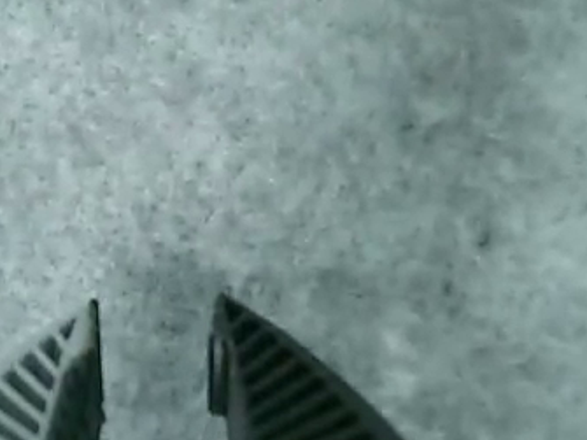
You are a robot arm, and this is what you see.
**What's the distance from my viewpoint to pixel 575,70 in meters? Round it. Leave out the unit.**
0.16

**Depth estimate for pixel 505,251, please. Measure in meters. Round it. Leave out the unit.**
0.16

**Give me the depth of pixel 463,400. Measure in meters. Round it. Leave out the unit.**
0.15

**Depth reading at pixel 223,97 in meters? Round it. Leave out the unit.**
0.14

